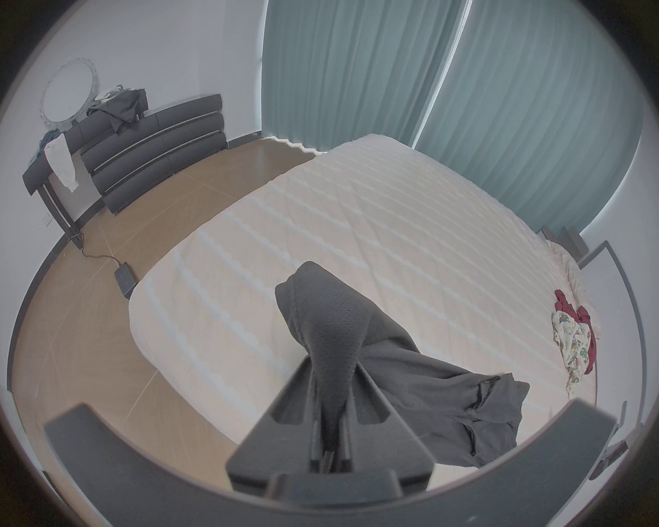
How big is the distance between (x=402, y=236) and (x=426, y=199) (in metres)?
0.280

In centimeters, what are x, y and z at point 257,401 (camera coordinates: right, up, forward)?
(-9.6, -18.5, 19.3)

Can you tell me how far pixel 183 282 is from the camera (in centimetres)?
26.0

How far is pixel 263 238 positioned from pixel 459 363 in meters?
0.464

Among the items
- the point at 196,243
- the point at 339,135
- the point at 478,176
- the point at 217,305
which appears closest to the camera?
the point at 217,305

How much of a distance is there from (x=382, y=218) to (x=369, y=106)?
131.3cm

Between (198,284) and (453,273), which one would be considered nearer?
(198,284)

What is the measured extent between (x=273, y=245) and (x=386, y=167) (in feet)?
1.958

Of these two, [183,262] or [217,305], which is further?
[183,262]

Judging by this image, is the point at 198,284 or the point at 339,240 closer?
the point at 198,284

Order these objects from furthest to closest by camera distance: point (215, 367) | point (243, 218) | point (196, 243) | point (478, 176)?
1. point (478, 176)
2. point (243, 218)
3. point (196, 243)
4. point (215, 367)

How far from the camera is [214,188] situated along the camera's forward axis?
1.124 meters

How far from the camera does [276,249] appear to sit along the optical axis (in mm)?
343

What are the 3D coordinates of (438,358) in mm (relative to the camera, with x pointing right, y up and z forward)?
(199, -171, 269)

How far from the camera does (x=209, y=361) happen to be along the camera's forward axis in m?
0.206

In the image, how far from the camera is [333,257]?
35.6 centimetres

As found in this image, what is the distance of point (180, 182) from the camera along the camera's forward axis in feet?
3.608

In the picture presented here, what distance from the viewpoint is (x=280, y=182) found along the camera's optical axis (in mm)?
476

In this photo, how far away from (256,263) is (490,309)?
56.1cm

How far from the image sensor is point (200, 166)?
4.112 ft

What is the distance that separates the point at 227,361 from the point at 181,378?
78mm

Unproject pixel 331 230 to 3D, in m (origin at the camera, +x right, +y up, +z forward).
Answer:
(0.006, 0.074, 0.398)

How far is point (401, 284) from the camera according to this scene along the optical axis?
34.6 centimetres
